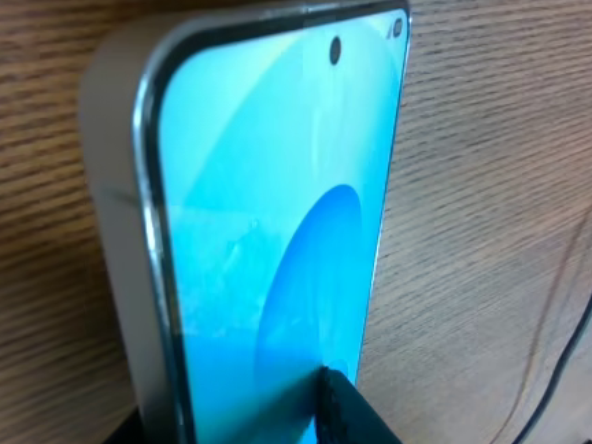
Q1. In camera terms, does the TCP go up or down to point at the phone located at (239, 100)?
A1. up

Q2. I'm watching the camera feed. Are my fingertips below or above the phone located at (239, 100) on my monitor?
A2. below

